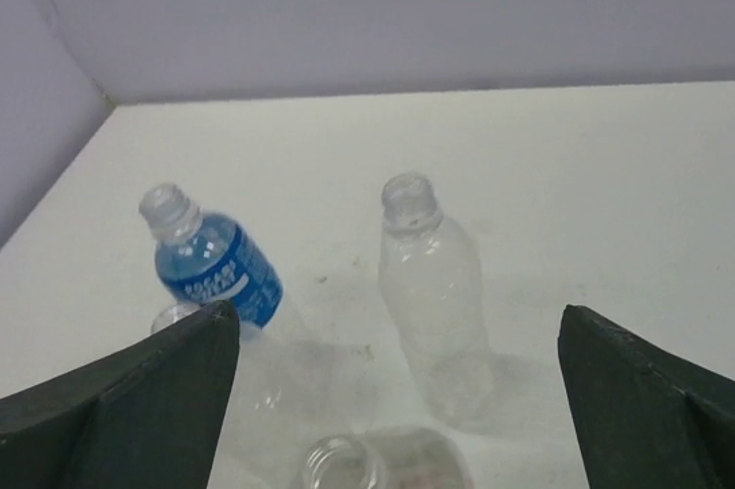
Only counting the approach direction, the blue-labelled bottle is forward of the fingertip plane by 14.0 cm.
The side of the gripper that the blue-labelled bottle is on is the left.
